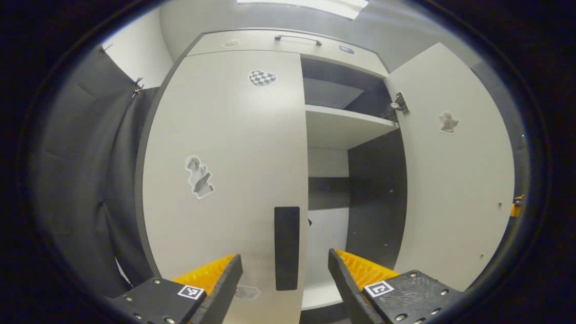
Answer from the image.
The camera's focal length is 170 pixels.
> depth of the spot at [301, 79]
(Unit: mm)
273 mm
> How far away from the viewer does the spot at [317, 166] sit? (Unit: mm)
529 mm
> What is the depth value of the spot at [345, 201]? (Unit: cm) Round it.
54 cm
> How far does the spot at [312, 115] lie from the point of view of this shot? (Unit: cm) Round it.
28 cm
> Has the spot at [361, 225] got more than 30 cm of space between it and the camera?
Yes
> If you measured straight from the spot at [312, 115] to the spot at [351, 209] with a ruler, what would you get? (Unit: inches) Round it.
16 in
